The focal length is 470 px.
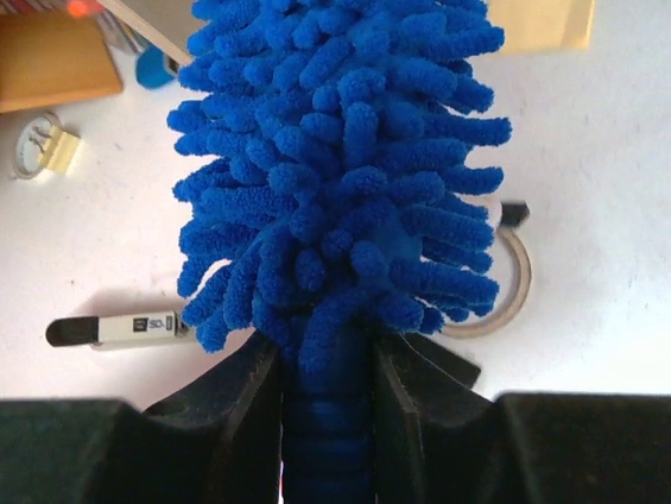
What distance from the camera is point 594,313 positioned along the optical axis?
0.998 feet

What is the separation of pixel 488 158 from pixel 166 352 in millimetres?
345

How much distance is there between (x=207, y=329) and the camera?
4.84 inches

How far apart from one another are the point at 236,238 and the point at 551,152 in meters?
0.29

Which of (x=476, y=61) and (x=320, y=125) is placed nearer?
(x=320, y=125)

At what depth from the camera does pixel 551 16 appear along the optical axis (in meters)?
0.35

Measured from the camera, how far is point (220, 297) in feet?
0.41

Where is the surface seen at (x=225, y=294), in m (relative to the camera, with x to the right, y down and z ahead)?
(-0.029, 0.011, 0.123)

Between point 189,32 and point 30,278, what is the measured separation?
0.40 metres

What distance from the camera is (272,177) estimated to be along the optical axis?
0.11m

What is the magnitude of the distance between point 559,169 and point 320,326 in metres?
0.28

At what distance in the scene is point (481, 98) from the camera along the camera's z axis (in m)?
0.13

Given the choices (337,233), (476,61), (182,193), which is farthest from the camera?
(476,61)

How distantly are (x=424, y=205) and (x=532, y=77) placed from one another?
11.42 inches

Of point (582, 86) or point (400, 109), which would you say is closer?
point (400, 109)

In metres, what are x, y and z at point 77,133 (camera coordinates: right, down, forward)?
(-0.327, -0.150, 0.589)

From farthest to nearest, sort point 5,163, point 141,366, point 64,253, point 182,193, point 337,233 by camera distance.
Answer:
point 5,163, point 64,253, point 141,366, point 182,193, point 337,233

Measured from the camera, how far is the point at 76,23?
599 millimetres

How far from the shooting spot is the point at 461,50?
0.401 feet

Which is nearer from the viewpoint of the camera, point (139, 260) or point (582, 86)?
point (582, 86)

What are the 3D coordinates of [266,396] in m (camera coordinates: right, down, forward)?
(-0.013, 0.028, 0.088)

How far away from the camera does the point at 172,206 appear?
0.49 metres

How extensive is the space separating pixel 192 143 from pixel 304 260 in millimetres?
53
